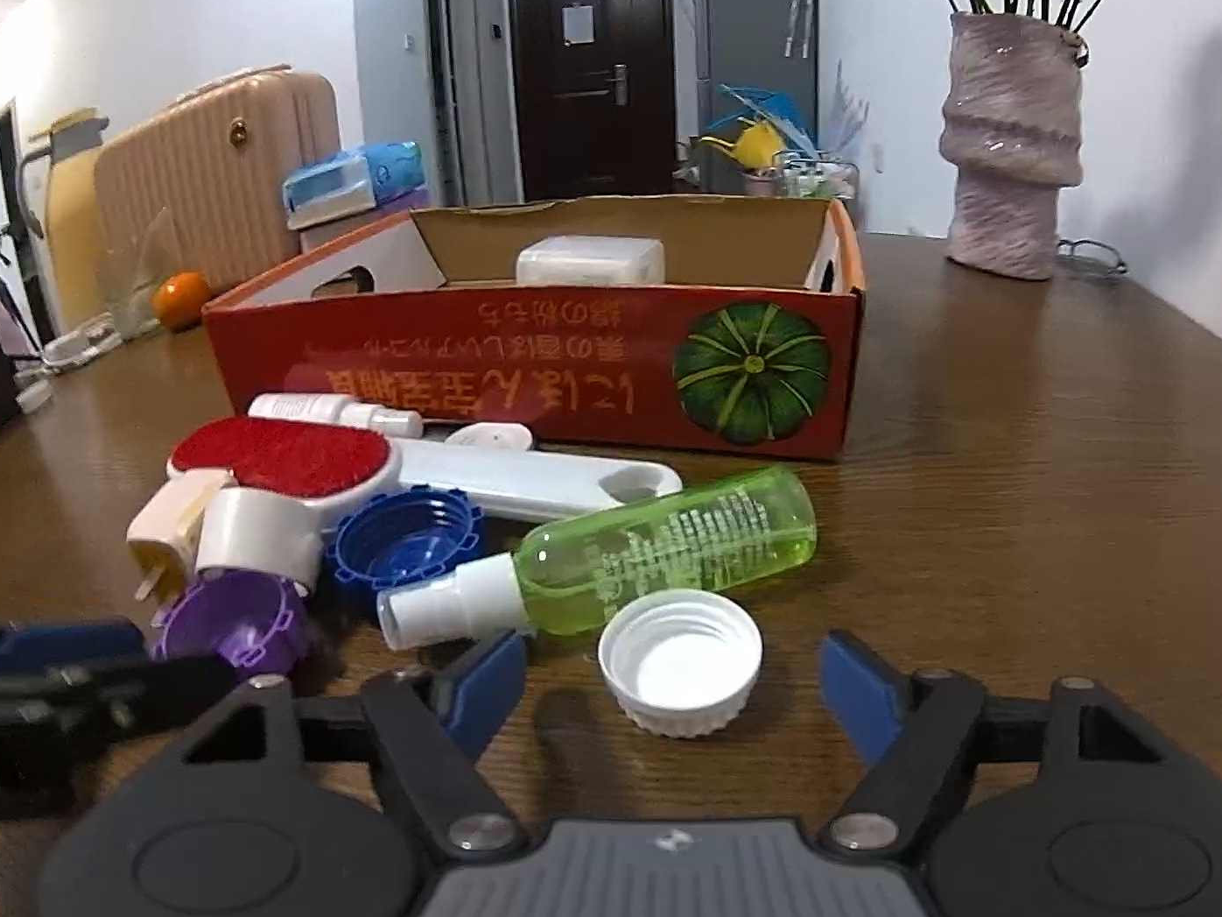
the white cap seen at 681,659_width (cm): 4
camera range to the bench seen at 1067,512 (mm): 230
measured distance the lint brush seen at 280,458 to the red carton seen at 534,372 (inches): 4
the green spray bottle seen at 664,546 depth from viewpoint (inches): 7
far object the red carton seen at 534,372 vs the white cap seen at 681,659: red carton
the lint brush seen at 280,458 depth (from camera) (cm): 22
